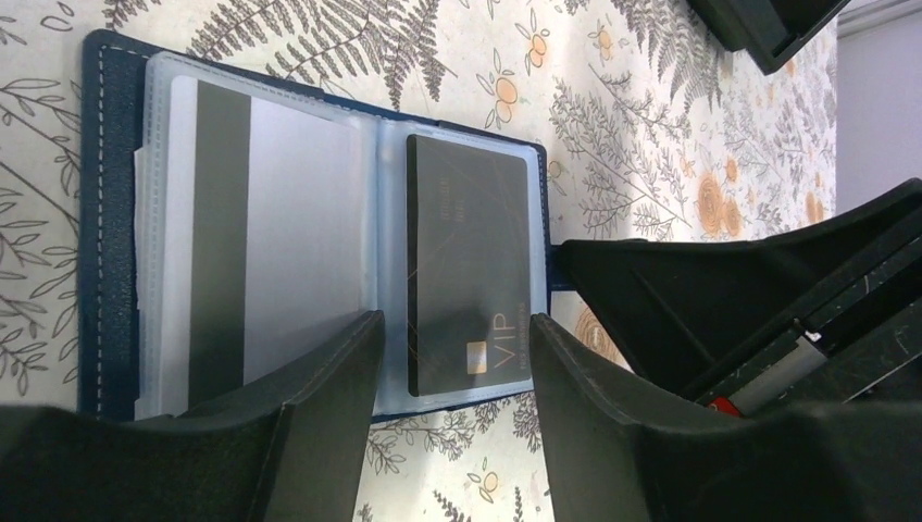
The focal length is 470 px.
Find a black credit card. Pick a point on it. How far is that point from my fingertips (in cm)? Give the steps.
Where the fingertips would meet: at (456, 325), depth ~ 14.9 cm
Black credit card: at (469, 274), depth ~ 16.4 cm
Ahead = object depth - fingertip depth = 16.4 - 14.9 = 1.5 cm
Right of the fingertips ~ 0.4 cm
Down from the fingertips ~ -1.6 cm
Total distance = sqrt(ahead**2 + right**2 + down**2) = sqrt(1.5**2 + 0.4**2 + (-1.6)**2) = 2.2 cm
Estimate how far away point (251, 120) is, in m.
0.121
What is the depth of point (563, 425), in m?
0.104
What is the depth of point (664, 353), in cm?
17.3
